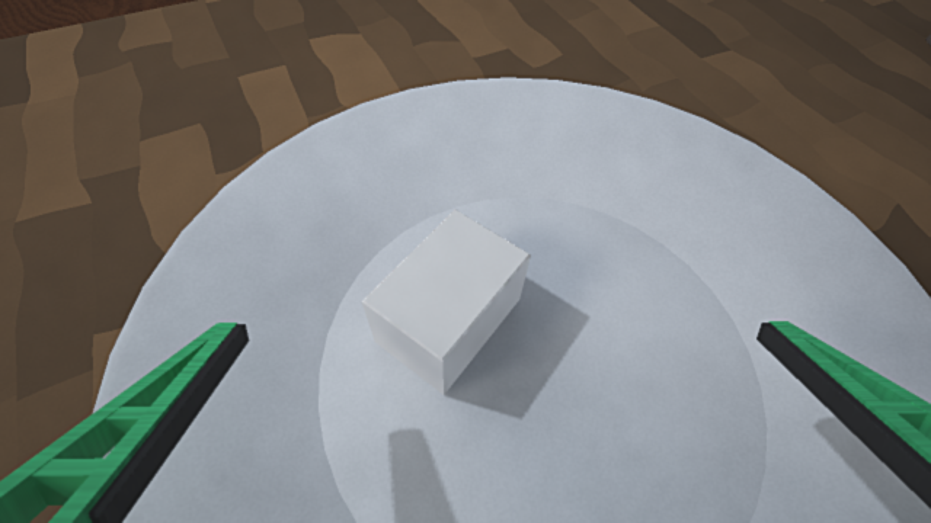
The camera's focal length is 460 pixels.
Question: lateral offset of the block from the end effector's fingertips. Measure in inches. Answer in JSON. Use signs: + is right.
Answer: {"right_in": -0.5}

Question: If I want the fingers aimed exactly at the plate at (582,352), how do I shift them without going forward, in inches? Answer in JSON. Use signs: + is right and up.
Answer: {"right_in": 1.0, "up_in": -1.1}

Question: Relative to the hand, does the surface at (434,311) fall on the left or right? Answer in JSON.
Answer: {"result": "left"}

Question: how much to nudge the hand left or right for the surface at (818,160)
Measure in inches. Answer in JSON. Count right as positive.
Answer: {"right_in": 5.2}

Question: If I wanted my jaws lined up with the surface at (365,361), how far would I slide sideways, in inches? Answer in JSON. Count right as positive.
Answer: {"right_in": -1.4}

